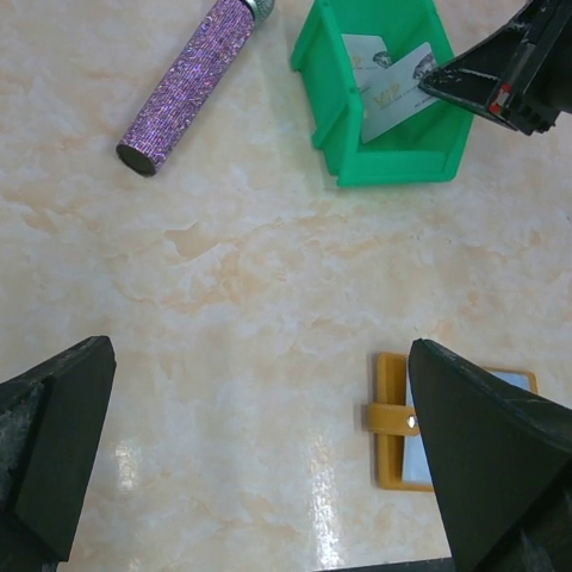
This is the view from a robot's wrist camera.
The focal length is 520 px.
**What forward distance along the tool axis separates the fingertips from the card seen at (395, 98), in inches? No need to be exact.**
Approximately 13 inches.

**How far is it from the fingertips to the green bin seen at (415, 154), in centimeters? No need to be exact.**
About 35 centimeters.

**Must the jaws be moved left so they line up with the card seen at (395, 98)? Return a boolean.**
False

